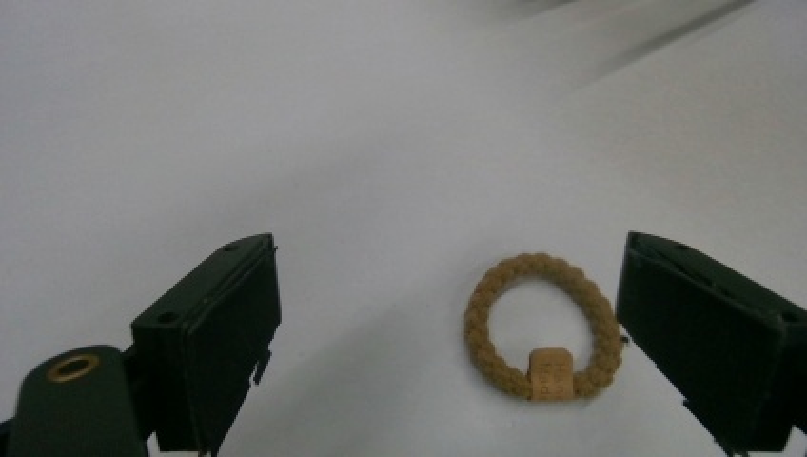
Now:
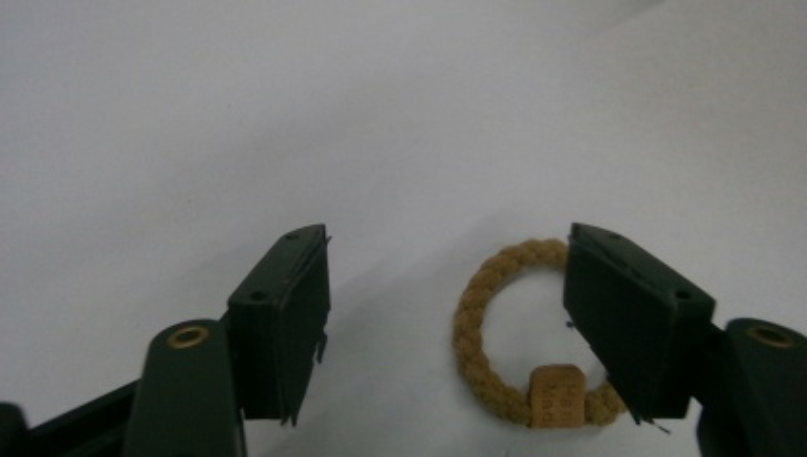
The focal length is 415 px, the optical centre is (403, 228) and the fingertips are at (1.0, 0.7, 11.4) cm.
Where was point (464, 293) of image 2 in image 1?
[473, 295]
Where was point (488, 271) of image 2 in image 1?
[491, 278]
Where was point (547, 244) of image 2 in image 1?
[536, 257]
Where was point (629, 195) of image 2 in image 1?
[599, 218]
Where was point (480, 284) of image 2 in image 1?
[485, 288]
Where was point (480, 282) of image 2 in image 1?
[485, 287]
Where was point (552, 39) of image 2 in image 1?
[531, 98]
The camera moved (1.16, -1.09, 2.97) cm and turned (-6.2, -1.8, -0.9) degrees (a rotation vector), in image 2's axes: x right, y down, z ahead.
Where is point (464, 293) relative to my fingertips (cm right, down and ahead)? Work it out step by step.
In image 1: (473, 295)
Lens distortion: small
Without the rotation = (473, 295) rotated by (6.2, 1.8, 0.9) degrees = (485, 251)
Disparity in y = 251 - 293 = -42 px
Pixels from centre = 251 - 228 = 23 px
Depth = (focal length × move down - pixels from centre × move ahead) / disparity = (415 × (-1.09) - 23 × 2.97) / (-42) = (-452.35 - 68.31) / (-42) = -520.66 / (-42) = 12.4 cm
Right of the camera = (x - centre x) × depth / focal length = (464 - 403) × 12.4 / 415 = 1.8 cm
Down from the camera = (y - centre y) × depth / focal length = (293 - 228) × 12.4 / 415 = 1.9 cm
Offset = (right, down, depth) - fingertips = (1.8, 1.9, 12.4) - (1.0, 0.7, 11.4) = (0.8, 1.2, 1.0) cm
Between the fingers? maybe
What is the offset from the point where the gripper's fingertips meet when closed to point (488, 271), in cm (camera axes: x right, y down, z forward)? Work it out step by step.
In image 1: (491, 278)
Lens distortion: small
Without the rotation = (491, 278) rotated by (6.2, 1.8, 0.9) degrees = (504, 235)
Disparity in y = 235 - 271 = -36 px
Pixels from centre = 235 - 228 = 7 px
Depth = (focal length × move down - pixels from centre × move ahead) / disparity = (415 × (-1.09) - 7 × 2.97) / (-36) = (-452.35 - 20.79) / (-36) = -473.14 / (-36) = 13.1 cm
Right of the camera = (x - centre x) × depth / focal length = (488 - 403) × 13.1 / 415 = 2.7 cm
Down from the camera = (y - centre y) × depth / focal length = (271 - 228) × 13.1 / 415 = 1.4 cm
Offset = (right, down, depth) - fingertips = (2.7, 1.4, 13.1) - (1.0, 0.7, 11.4) = (1.7, 0.7, 1.7) cm
Between the fingers? maybe
